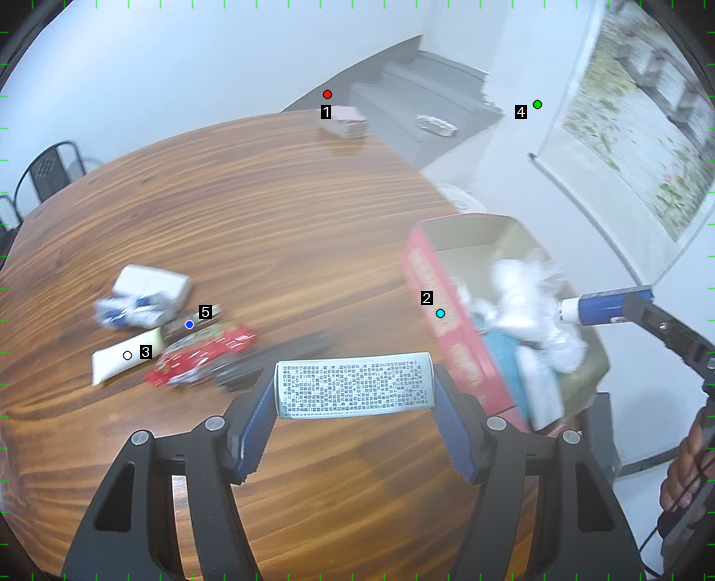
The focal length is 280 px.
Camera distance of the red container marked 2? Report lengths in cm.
24.8

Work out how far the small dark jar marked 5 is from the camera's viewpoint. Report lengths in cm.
21.6

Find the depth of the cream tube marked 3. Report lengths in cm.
18.6

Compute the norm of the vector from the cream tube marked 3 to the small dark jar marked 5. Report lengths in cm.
7.5

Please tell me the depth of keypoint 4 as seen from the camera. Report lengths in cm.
75.6

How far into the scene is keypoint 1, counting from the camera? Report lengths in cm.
146.7

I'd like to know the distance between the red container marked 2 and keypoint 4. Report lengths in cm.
123.1

